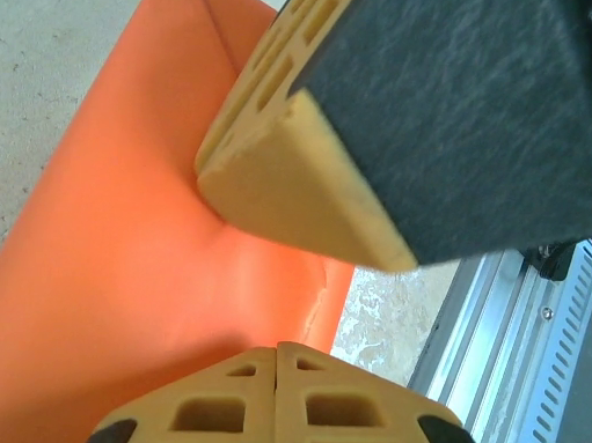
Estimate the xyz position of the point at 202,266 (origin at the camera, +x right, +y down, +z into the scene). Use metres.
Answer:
(-0.019, 0.009, 0.091)

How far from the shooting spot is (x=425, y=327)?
1.048 feet

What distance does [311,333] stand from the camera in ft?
0.34

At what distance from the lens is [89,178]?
0.08 m

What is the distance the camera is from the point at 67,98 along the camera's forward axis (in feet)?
0.74

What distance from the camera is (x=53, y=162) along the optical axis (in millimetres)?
83

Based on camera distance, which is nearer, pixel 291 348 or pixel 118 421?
pixel 118 421

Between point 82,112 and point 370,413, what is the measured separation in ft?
0.25

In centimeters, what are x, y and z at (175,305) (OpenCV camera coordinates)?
(-2.3, 1.6, 8.7)

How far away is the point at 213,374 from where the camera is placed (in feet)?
0.26

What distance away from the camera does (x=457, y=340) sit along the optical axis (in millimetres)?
332

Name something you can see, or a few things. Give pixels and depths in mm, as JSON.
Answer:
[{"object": "paper", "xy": [114, 249], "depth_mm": 82}]

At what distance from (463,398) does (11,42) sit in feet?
1.17

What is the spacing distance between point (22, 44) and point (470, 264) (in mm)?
326

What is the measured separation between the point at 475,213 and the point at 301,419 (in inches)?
1.51

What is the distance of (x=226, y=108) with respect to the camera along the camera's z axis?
91 mm

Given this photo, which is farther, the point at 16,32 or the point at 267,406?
the point at 16,32
